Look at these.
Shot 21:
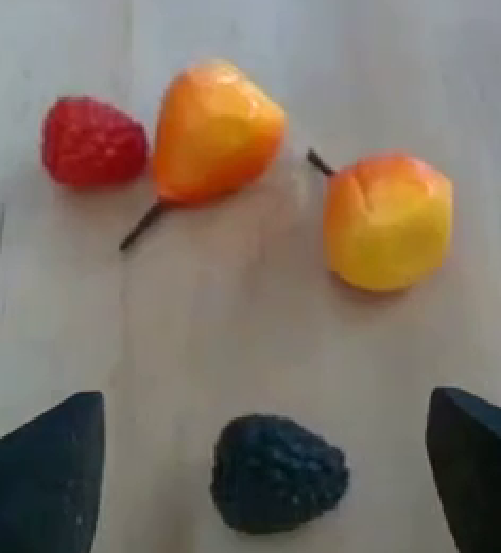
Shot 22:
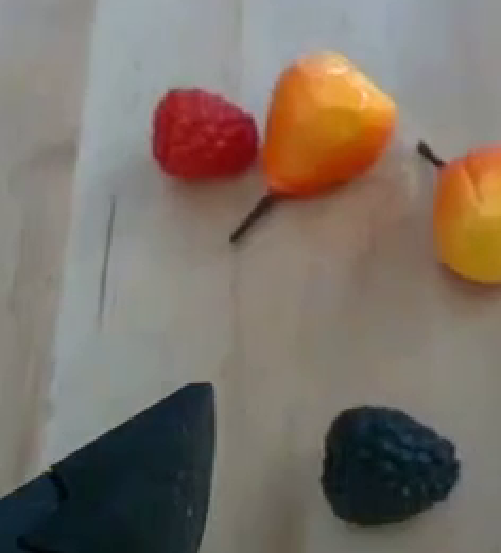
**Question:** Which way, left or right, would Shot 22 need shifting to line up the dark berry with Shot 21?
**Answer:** Left

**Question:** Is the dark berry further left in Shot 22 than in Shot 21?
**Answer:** No

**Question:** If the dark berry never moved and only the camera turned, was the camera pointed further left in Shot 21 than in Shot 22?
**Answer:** No

